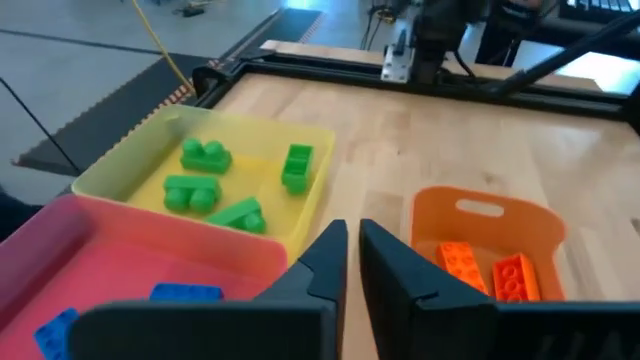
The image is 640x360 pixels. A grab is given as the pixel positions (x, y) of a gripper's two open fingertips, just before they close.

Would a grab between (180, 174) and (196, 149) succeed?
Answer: Yes

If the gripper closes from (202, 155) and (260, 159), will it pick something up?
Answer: No

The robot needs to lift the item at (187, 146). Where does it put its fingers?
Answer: [[176, 161], [235, 164]]

